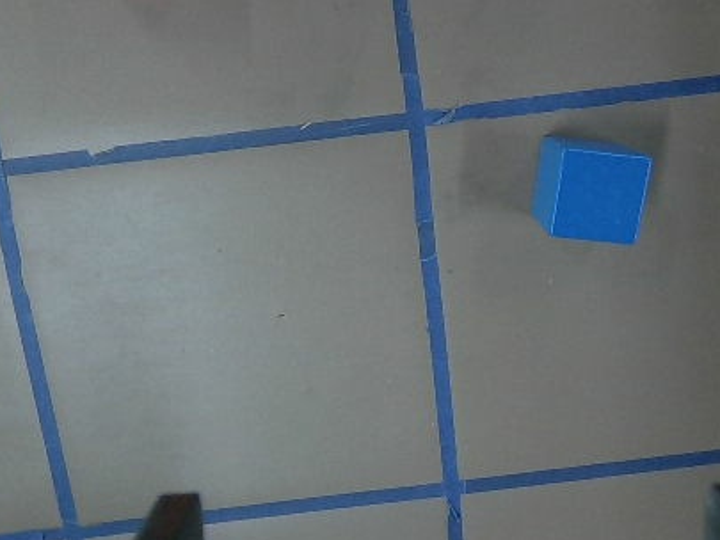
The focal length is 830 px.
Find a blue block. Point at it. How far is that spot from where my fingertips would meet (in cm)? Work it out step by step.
Where the fingertips would meet: pixel (448, 507), depth ≈ 16.0 cm
Blue block: pixel (591, 187), depth ≈ 44.7 cm
Forward = object depth − fingertip depth = 44.7 − 16.0 = 28.7 cm
Right of the fingertips ≈ 9.8 cm
Down from the fingertips ≈ -7.0 cm
Total distance = √(forward² + right² + down²) = √(28.7² + 9.8² + (-7.0)²) = 31.1 cm
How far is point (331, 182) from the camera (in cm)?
49.2
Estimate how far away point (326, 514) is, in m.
0.54
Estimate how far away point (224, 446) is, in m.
0.53
